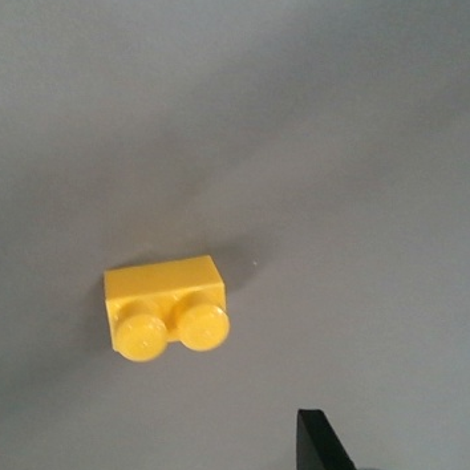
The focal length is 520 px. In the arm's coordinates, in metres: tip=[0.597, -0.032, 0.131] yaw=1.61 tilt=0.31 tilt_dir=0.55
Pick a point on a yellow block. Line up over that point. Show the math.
Yellow block: pixel (165, 302)
Going straight down, the gripper lands at: (123, 254)
Offset right in the picture ≈ 0.018 m
Offset up in the picture ≈ -0.014 m
Picture right, in the arm's axes = (cos(yaw), sin(yaw)) = (cos(1.61), sin(1.61)) = (-0.039, 0.999)
Picture up, in the arm's axes = (-sin(yaw), cos(yaw)) = (-0.999, -0.039)
Move = offset right × picture right + offset up × picture up = 0.018 × (-0.039, 0.999) + (-0.014) × (-0.999, -0.039) = (0.013, 0.019) m
Goal = tip + move = (0.597, -0.032) + (0.013, 0.019) = (0.610, -0.013) m
Distance to move = √(0.013² + 0.019²) = 0.023 m
Lined up to begin with (within 0.02 m)? 0.023 ≥ 0.02, so no
